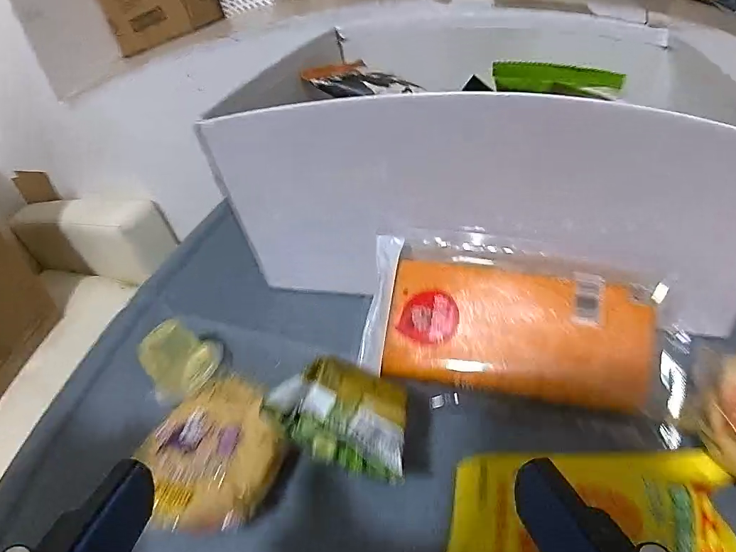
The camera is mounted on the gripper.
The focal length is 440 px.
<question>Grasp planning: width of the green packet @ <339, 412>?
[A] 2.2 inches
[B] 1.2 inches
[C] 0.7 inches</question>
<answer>[A]</answer>
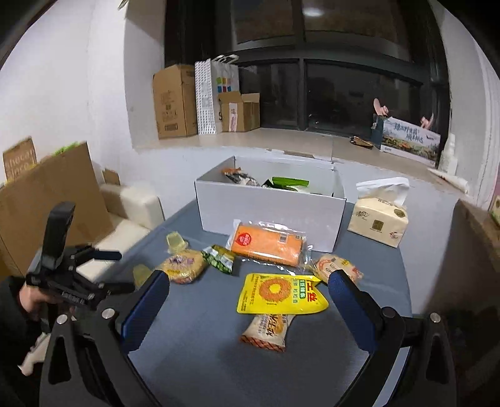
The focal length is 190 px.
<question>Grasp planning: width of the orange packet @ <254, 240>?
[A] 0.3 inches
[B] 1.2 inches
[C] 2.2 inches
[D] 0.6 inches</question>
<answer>[C]</answer>
